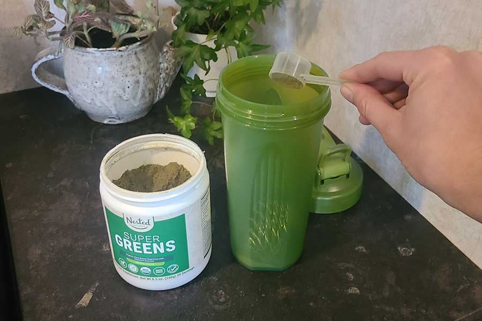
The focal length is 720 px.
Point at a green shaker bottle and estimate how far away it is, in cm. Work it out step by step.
Location: (269, 159)
Edge pixels: (267, 55), (270, 268)
Apparent span = √((270 - 267)² + (268 - 55)²) = 213 px
Actual span ≈ 19.3 cm
Depth = focal length × actual span / apparent span = 720 × 19.3 / 213 = 65.2 cm
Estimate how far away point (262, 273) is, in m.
0.706
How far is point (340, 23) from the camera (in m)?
0.816
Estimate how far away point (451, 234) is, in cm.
73.4
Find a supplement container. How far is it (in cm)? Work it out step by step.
Location: (158, 216)
Edge pixels: (151, 135), (164, 289)
Apparent span = √((164 - 151)² + (289 - 135)²) = 155 px
Actual span ≈ 14.0 cm
Depth = focal length × actual span / apparent span = 720 × 14.0 / 155 = 65.0 cm
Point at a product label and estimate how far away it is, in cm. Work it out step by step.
Location: (149, 244)
Edge pixels: (110, 231), (188, 256)
Apparent span = √((188 - 110)² + (256 - 231)²) = 82 px
Actual span ≈ 7.3 cm
Depth = focal length × actual span / apparent span = 720 × 7.3 / 82 = 64.1 cm
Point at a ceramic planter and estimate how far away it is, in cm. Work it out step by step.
Location: (111, 78)
Edge pixels: (34, 78), (174, 78)
Apparent span = 174 - 34 = 140 px
Actual span ≈ 16.7 cm
Depth = focal length × actual span / apparent span = 720 × 16.7 / 140 = 85.9 cm
